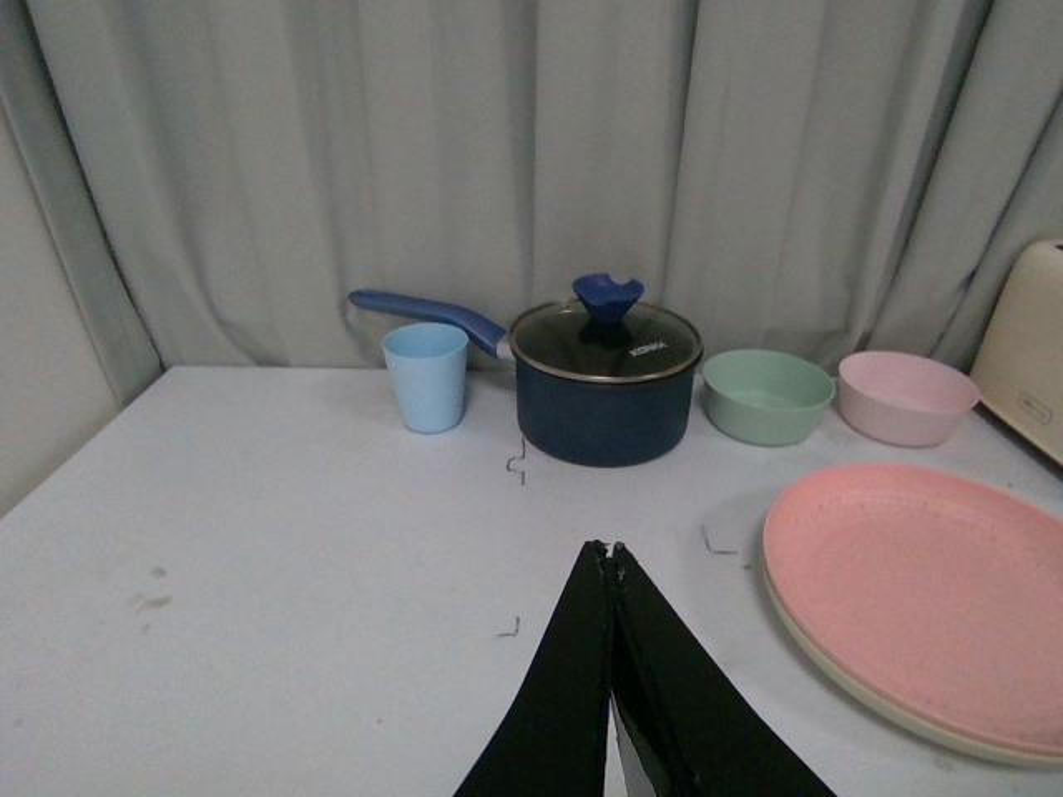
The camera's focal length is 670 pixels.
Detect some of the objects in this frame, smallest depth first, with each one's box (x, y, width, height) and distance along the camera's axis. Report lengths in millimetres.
1. pink plate: [764, 465, 299, 300], 428 mm
2. dark blue pot: [517, 359, 179, 108], 544 mm
3. light blue cup: [382, 322, 86, 111], 567 mm
4. beige toaster: [970, 241, 93, 222], 600 mm
5. pink bowl: [839, 352, 141, 95], 661 mm
6. green bowl: [703, 349, 132, 98], 667 mm

